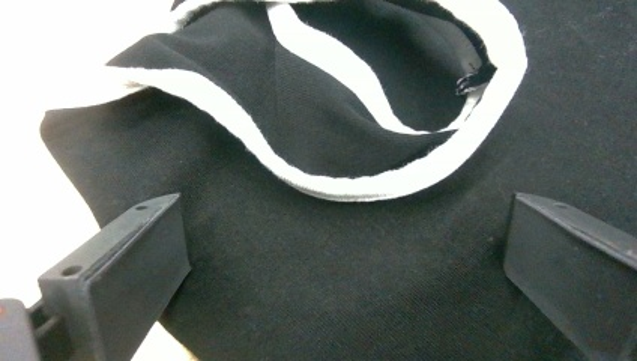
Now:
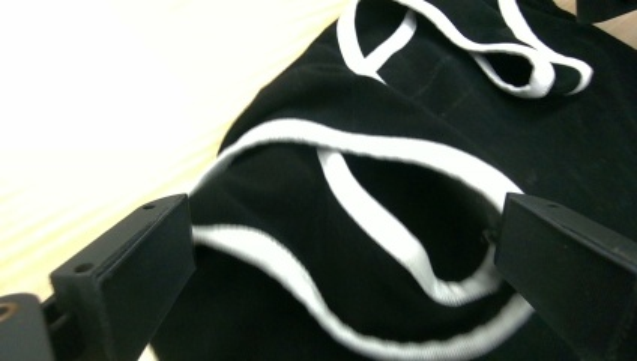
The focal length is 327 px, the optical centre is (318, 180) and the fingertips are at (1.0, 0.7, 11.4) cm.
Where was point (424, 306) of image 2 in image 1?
[379, 134]
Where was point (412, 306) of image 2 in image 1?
[366, 135]
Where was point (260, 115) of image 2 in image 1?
out of view
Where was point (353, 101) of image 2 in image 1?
out of view
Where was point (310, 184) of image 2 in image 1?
[255, 38]
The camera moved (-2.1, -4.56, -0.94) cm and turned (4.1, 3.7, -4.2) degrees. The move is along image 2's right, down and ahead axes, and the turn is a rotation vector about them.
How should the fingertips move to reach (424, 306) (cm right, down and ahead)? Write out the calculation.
Match in image 1: (379, 134)
Lens distortion: small
With the camera's turn undone = (379, 134) rotated by (-4.1, -3.7, 4.2) degrees = (359, 162)
Disparity in y = 162 - 306 = -144 px
Pixels from centre = 162 - 180 = -18 px
Depth = (focal length × move down - pixels from centre × move ahead) / disparity = (327 × (-4.56) - (-18) × (-0.94)) / (-144) = (-1491.12 - 16.92) / (-144) = -1508.04 / (-144) = 10.5 cm
Right of the camera = (x - centre x) × depth / focal length = (424 - 318) × 10.5 / 327 = 3.4 cm
Down from the camera = (y - centre y) × depth / focal length = (306 - 180) × 10.5 / 327 = 4.0 cm
From the fingertips = (right, down, depth) - fingertips = (3.4, 4.0, 10.5) - (1.0, 0.7, 11.4) = (2.4, 3.3, -0.9) cm
Is that point where the fingertips would close? no
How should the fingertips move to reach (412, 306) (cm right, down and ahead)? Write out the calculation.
Match in image 1: (366, 135)
Lens distortion: small
With the camera's turn undone = (366, 135) rotated by (-4.1, -3.7, 4.2) degrees = (347, 162)
Disparity in y = 162 - 306 = -144 px
Pixels from centre = 162 - 180 = -18 px
Depth = (focal length × move down - pixels from centre × move ahead) / disparity = (327 × (-4.56) - (-18) × (-0.94)) / (-144) = (-1491.12 - 16.92) / (-144) = -1508.04 / (-144) = 10.5 cm
Right of the camera = (x - centre x) × depth / focal length = (412 - 318) × 10.5 / 327 = 3.0 cm
Down from the camera = (y - centre y) × depth / focal length = (306 - 180) × 10.5 / 327 = 4.0 cm
From the fingertips = (right, down, depth) - fingertips = (3.0, 4.0, 10.5) - (1.0, 0.7, 11.4) = (2.0, 3.3, -0.9) cm
Is that point where the fingertips would close? no
